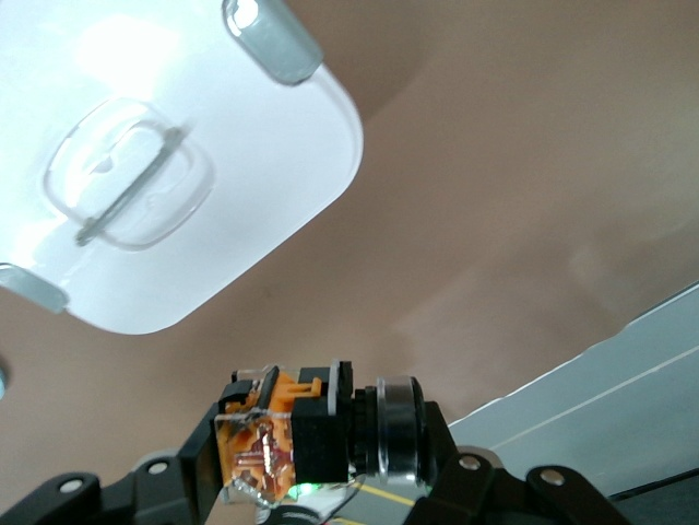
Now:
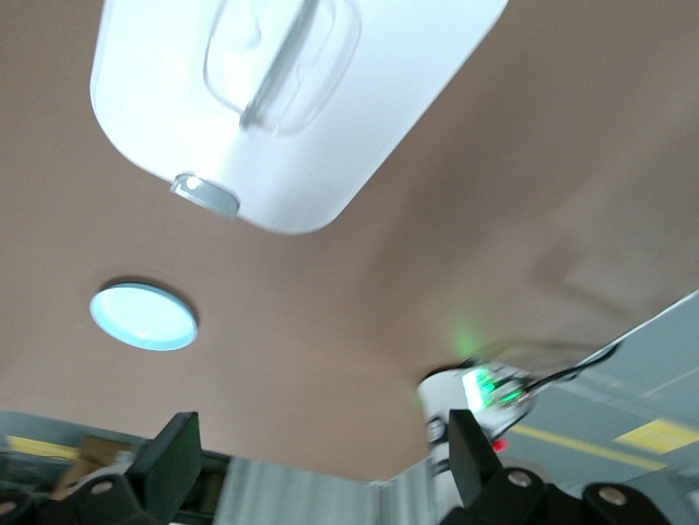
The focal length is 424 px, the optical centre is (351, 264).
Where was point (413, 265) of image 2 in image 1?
[262, 351]
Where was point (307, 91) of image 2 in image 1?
[157, 217]
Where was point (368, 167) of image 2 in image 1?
[212, 289]
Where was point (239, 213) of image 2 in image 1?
[66, 308]
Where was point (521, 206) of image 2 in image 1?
[365, 315]
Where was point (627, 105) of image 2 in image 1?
[455, 252]
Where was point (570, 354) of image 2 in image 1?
hidden
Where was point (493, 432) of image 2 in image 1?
[320, 516]
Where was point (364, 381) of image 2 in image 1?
hidden
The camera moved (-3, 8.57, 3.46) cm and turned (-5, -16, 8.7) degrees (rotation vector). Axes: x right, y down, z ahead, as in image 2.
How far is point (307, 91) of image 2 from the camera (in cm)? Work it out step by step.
In image 1: (157, 217)
Lens distortion: small
Corrected for the turn = (157, 217) rotated by (5, 16, -8.7) degrees = (278, 204)
Parallax in y = 204 - 91 = 113 px
Pixels from centre = 204 - 264 = -60 px
Depth = (focal length · move down - pixels from centre · move ahead) / parallax = (424 · 8.57 - (-60) · 3.46) / 113 = (3633.68 - (-207.6)) / 113 = 3841.28 / 113 = 34.0 cm
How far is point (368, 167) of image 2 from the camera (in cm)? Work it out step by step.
In image 1: (212, 289)
Lens distortion: small
Corrected for the turn = (212, 289) rotated by (5, 16, -8.7) degrees = (337, 263)
Parallax in y = 263 - 167 = 96 px
Pixels from centre = 263 - 264 = -1 px
Depth = (focal length · move down - pixels from centre · move ahead) / parallax = (424 · 8.57 - (-1) · 3.46) / 96 = (3633.68 - (-3.46)) / 96 = 3637.14 / 96 = 37.9 cm
